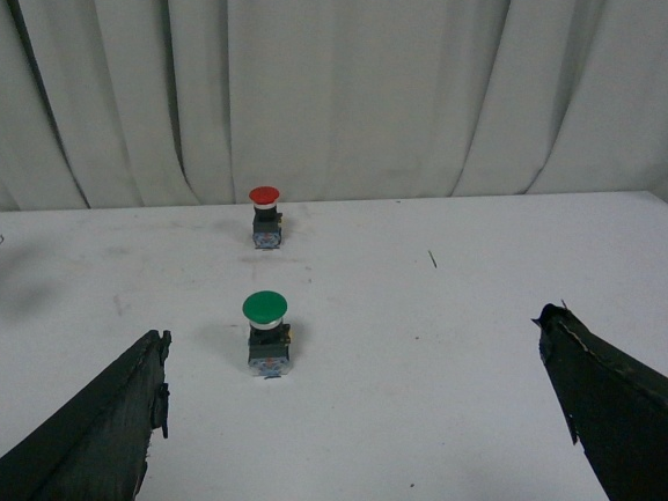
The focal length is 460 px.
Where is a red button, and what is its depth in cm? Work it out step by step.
Position in the image: (263, 194)
Endpoints: (249, 195), (278, 195)
Span in the image = 278 - 249 = 29 px
True span ≈ 3.6 cm
Depth = focal length · true span / span in the image = 460 · 3.6 / 29 = 57.1 cm
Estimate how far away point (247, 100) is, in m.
0.593
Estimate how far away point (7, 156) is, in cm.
63.8
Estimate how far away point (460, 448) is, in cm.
35.7
